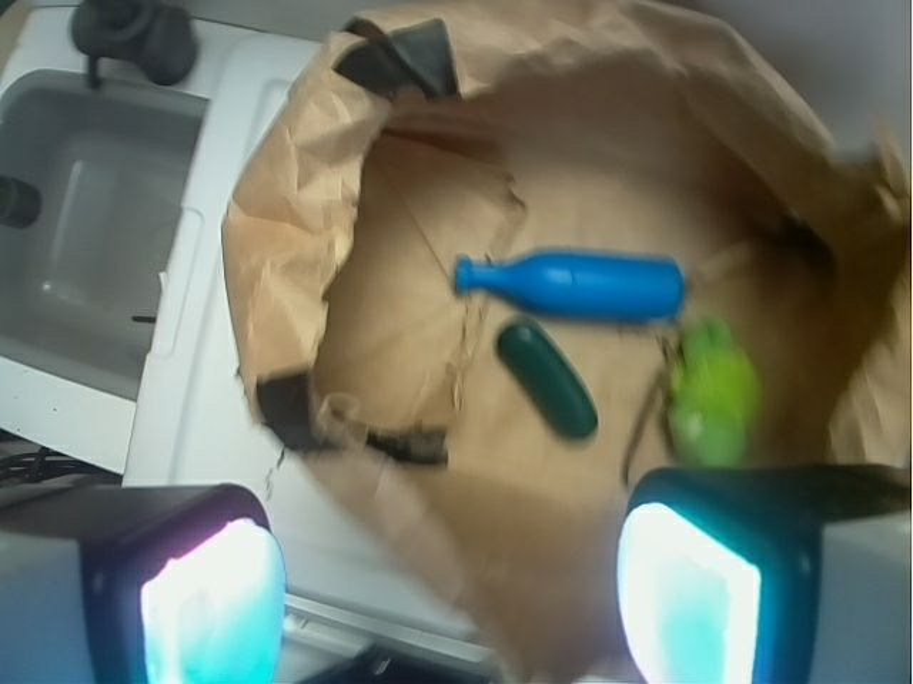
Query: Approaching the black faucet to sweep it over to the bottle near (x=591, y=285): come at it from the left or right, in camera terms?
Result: left
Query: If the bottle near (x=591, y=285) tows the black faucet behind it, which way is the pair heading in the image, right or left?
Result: right
